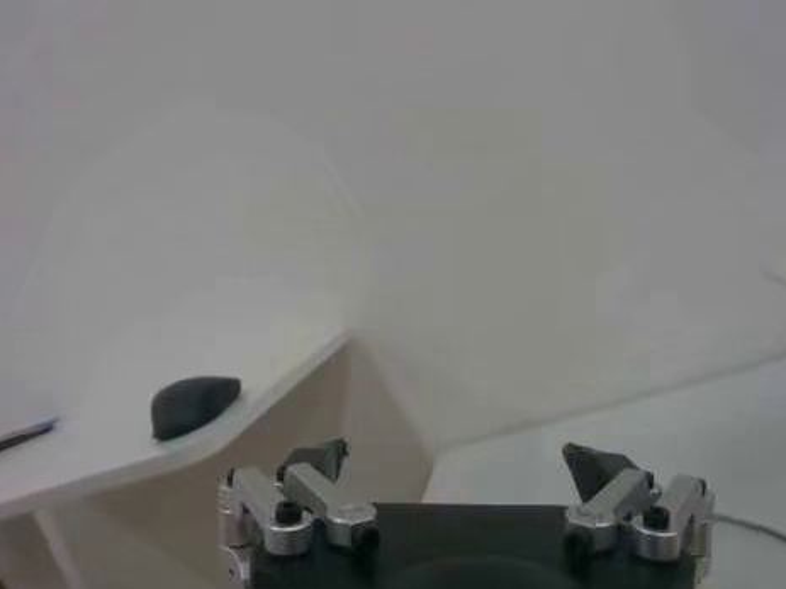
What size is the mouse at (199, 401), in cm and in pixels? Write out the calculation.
Real span ≈ 8.4 cm
Endpoints: (151, 418), (240, 388)
Span in pixels = √((240 − 151)² + (418 − 388)²) = 94 px
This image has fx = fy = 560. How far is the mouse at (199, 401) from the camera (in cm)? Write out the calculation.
Distance from the camera = focal length × real span ÷ span in pixels = 560 × 8.4 ÷ 94 = 50.0 cm
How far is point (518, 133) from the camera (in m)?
0.65
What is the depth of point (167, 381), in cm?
82.4
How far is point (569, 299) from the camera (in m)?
0.69
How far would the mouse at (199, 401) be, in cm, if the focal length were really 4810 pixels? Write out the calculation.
Distance from the camera = focal length × real span ÷ span in pixels = 4810 × 8.4 ÷ 94 = 429.8 cm
